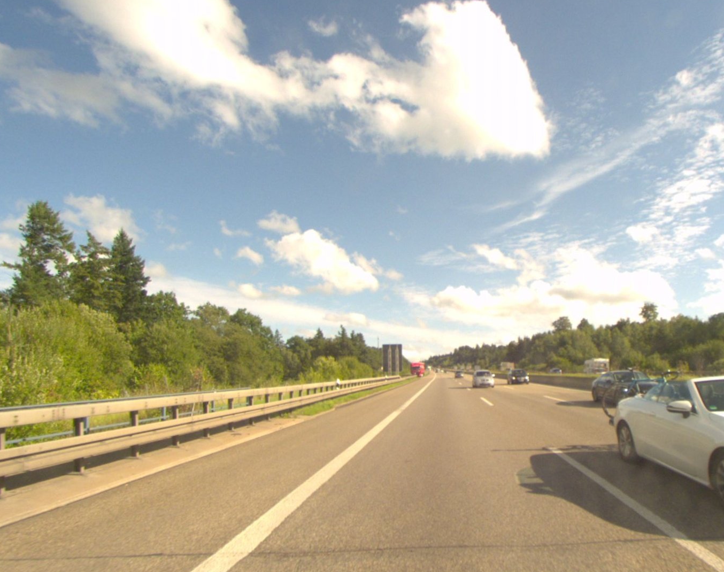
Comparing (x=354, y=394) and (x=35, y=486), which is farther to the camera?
(x=354, y=394)

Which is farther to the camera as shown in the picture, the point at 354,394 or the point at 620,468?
the point at 354,394

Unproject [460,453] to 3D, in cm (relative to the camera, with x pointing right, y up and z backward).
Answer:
(202, -334, -920)

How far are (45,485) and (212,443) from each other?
419cm

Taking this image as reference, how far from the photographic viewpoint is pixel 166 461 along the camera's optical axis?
9.63m

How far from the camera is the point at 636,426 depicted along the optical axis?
6.25m

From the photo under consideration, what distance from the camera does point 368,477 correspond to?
742cm

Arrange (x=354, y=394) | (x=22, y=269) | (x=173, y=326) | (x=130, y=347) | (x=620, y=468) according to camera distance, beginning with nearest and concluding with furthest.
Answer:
(x=620, y=468), (x=354, y=394), (x=130, y=347), (x=22, y=269), (x=173, y=326)

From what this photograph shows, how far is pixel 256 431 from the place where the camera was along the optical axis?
14.0m

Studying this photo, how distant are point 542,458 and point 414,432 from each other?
4903 mm

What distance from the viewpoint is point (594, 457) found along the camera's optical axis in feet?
26.3

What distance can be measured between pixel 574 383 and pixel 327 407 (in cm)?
2414

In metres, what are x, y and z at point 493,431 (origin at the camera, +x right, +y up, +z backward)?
(3.59, -3.88, -12.27)

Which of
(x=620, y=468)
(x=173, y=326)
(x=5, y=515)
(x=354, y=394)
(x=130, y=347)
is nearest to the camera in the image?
(x=5, y=515)

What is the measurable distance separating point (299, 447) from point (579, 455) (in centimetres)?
626

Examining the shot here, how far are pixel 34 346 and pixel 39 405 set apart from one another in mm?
16317

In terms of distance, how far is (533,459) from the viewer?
27.1 ft

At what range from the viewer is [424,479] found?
22.7 feet

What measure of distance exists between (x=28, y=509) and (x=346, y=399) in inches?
801

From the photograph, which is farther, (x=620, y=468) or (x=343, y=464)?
(x=343, y=464)

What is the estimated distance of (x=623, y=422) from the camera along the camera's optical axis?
679cm

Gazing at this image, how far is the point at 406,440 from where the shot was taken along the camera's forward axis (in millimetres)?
11479

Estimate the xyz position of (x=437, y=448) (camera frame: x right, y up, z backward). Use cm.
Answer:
(165, -345, -985)
